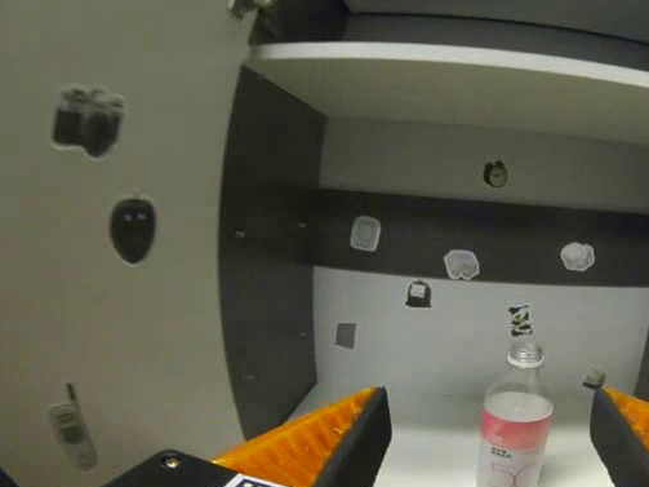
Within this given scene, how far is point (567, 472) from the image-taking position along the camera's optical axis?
32.3 cm

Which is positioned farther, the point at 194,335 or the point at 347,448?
the point at 194,335

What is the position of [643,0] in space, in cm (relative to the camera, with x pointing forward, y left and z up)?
(28.2, -32.5, 32.0)

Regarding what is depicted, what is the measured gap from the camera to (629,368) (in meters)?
0.450

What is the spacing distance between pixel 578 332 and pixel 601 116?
0.336m

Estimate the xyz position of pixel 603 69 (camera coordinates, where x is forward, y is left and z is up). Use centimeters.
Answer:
(22.6, -19.4, 14.9)

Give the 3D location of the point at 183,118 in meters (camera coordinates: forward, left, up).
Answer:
(0.254, 0.100, 0.087)

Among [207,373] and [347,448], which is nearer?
[347,448]

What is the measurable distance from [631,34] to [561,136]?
205 millimetres

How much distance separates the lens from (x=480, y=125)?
47.9 centimetres

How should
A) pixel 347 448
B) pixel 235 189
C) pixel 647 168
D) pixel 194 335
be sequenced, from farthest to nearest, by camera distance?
pixel 647 168 > pixel 235 189 > pixel 194 335 > pixel 347 448

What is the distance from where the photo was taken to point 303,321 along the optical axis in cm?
55.6

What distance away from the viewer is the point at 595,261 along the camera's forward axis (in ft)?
1.501

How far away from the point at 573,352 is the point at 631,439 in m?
0.478

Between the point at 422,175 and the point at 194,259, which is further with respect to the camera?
the point at 422,175

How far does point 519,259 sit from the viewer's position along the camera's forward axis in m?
0.493

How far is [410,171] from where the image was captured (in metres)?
0.530

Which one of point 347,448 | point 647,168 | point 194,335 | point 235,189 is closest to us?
point 347,448

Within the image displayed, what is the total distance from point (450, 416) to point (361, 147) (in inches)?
16.78

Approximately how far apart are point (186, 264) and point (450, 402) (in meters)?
0.434

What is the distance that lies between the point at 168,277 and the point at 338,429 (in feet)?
0.582

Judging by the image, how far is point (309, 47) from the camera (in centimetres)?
29.8

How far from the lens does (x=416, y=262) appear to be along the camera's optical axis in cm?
54.0
